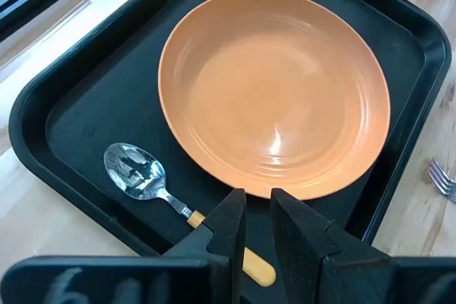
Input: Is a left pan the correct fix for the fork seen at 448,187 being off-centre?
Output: No
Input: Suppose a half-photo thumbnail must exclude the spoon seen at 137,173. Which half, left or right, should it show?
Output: Right
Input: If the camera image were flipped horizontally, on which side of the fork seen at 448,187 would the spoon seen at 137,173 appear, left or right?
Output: Right
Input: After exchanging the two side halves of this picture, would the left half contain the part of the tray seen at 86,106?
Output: No
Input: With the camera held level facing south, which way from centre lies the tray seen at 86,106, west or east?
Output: East
